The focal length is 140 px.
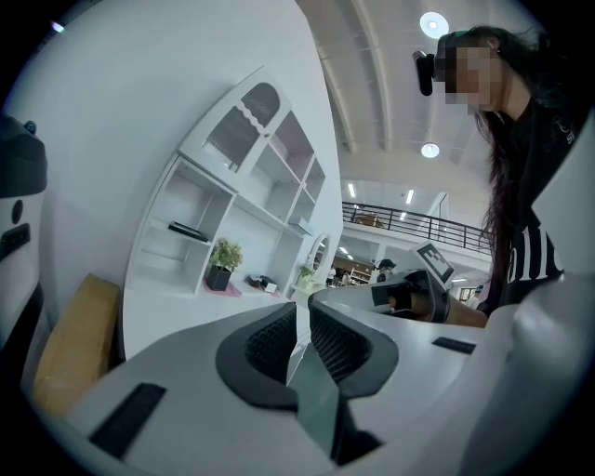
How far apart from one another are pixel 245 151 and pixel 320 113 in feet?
4.83

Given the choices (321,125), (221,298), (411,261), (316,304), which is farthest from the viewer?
(321,125)

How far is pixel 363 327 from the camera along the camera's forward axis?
6.4 centimetres

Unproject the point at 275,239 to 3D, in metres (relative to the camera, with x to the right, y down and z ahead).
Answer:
(-0.209, 0.030, 1.264)

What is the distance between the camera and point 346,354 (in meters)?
0.07

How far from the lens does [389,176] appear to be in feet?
14.75

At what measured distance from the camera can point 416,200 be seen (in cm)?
455.7

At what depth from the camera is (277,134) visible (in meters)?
0.95

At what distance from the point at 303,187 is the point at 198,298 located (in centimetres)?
94.8

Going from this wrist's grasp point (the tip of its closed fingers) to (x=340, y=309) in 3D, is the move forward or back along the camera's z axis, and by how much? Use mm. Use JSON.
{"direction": "back", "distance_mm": 22}

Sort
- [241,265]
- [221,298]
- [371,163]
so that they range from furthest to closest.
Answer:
1. [371,163]
2. [241,265]
3. [221,298]

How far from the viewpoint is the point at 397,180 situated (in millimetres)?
4326

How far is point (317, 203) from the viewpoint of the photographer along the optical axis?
4.076ft

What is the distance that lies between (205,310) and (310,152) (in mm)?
1224

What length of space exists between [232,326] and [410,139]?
6474 millimetres

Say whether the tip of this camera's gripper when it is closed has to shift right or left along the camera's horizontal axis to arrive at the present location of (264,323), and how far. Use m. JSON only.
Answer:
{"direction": "left", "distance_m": 0.028}

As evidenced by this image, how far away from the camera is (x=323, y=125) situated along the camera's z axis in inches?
59.79

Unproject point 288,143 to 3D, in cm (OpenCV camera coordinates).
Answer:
(-8.1, -75.2, 101.8)

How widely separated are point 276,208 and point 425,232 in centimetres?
489.7

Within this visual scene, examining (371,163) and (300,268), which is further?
(371,163)

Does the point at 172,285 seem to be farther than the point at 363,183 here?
No

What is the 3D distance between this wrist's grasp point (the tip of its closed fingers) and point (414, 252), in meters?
0.14

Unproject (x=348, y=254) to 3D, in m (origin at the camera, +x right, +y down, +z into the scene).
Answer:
(2.150, 0.790, 5.876)

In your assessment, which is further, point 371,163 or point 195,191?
point 371,163

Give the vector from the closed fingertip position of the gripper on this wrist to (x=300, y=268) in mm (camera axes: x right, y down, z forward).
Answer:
(19, 352, 1628)

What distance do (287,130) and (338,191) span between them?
65.02 inches

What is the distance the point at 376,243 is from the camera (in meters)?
3.98
